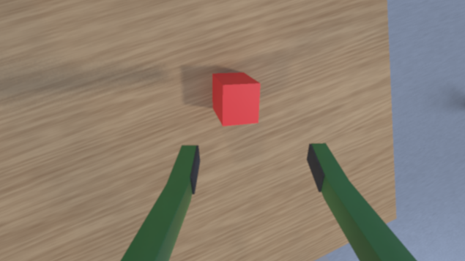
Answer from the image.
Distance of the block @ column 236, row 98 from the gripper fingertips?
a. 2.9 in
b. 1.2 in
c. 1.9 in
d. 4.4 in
a
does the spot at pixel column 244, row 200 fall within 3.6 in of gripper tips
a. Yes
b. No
b
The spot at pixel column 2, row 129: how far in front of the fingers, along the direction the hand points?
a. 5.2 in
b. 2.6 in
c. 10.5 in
b
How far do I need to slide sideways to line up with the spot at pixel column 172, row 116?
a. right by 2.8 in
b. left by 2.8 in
b
